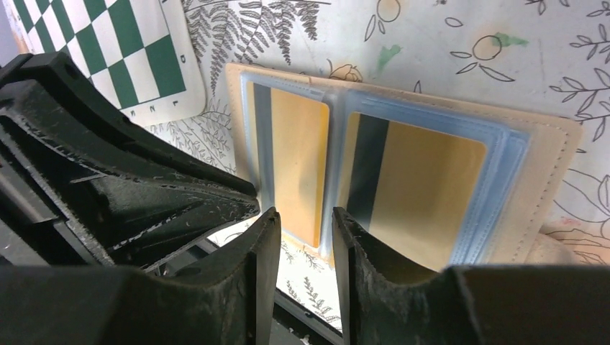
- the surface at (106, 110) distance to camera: 14.9 centimetres
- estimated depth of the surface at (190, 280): 6.9 centimetres
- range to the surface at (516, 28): 9.8 centimetres
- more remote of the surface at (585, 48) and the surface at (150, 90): The surface at (150, 90)
